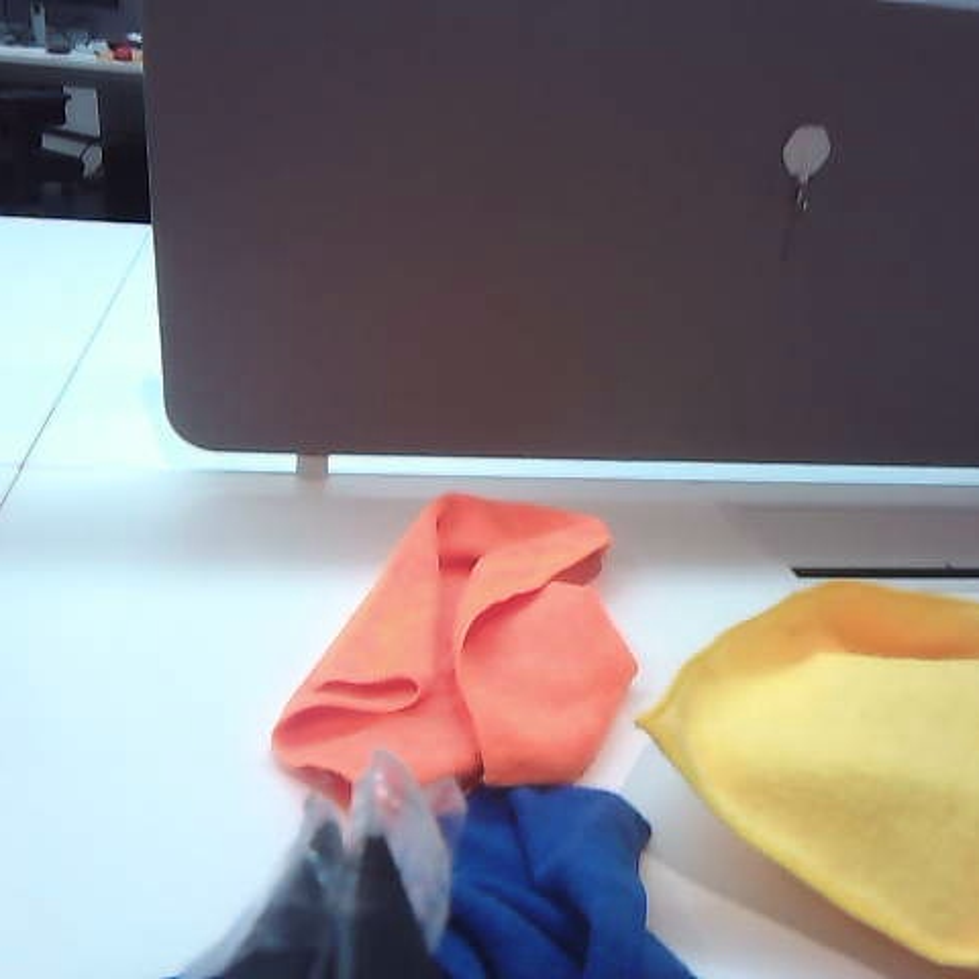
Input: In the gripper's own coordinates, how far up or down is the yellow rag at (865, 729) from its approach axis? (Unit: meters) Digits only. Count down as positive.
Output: 0.20
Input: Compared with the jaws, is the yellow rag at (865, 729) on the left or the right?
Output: right
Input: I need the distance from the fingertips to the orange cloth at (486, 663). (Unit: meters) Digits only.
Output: 0.38
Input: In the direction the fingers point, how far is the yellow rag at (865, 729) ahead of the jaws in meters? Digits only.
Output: 0.23
